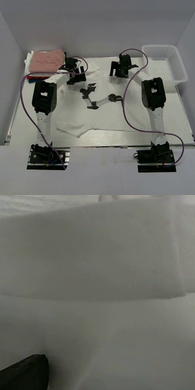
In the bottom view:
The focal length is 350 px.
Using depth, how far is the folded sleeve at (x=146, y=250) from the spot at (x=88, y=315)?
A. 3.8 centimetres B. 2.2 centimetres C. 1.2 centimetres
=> A. 3.8 centimetres
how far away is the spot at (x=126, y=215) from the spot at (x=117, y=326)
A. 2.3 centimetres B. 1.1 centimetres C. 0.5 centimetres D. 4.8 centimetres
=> D. 4.8 centimetres
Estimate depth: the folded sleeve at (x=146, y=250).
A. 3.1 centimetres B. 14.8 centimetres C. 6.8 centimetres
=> B. 14.8 centimetres
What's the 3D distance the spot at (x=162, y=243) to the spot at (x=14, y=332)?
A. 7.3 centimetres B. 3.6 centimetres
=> A. 7.3 centimetres
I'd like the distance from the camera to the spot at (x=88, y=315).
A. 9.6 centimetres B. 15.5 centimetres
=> B. 15.5 centimetres
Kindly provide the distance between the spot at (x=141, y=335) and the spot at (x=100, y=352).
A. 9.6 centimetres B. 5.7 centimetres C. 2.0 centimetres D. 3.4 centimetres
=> C. 2.0 centimetres
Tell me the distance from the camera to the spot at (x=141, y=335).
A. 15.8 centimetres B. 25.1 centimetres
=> A. 15.8 centimetres
